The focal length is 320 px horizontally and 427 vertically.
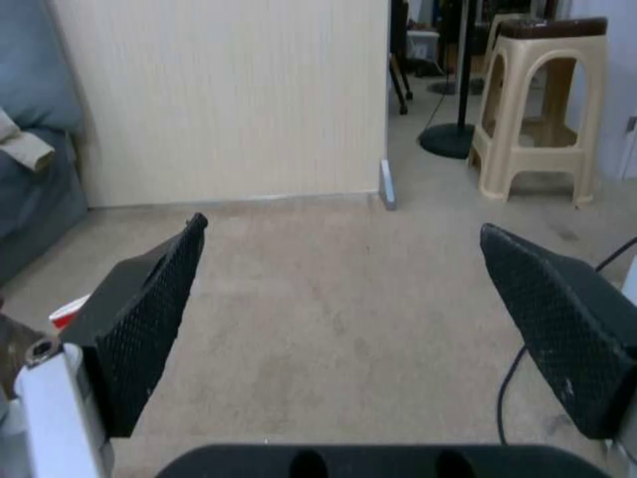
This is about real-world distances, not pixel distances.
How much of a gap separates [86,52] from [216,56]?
0.452 m

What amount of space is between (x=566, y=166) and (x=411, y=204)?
1.713 ft

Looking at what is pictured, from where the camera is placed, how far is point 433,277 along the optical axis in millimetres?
884

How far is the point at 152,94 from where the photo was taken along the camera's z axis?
1.168m

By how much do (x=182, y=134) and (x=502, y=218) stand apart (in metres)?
1.163

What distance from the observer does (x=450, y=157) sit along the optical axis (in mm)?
1539

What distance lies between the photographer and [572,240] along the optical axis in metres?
0.980

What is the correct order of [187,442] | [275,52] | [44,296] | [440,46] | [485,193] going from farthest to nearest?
[440,46]
[485,193]
[275,52]
[44,296]
[187,442]

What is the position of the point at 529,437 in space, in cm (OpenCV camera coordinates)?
(35.4, 25.3, 55.0)

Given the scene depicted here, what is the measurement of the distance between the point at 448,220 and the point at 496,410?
1.993 ft

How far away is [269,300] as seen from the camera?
2.809 ft

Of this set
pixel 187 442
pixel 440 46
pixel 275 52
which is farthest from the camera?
pixel 440 46

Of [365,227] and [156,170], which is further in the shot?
[156,170]

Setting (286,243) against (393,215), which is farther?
(393,215)

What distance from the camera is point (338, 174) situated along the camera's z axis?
1270 millimetres

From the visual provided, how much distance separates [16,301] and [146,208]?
1.565 ft

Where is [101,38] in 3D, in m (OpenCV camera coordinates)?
(-0.750, -0.515, 1.104)

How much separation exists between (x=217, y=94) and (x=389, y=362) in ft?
3.004

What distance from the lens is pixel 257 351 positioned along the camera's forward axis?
2.394ft

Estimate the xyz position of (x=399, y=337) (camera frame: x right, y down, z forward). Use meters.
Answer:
(0.177, 0.168, 0.736)

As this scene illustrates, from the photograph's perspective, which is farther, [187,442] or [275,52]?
[275,52]

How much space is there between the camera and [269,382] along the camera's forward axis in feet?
2.178

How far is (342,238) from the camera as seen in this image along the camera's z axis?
106.2 cm
